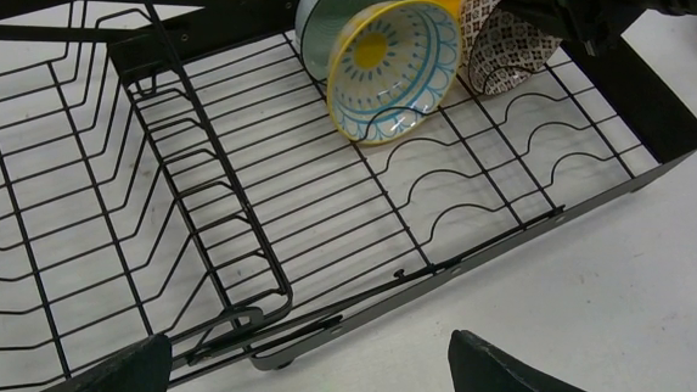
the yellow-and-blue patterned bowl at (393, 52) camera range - 400 mm
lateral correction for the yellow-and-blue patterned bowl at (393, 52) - right
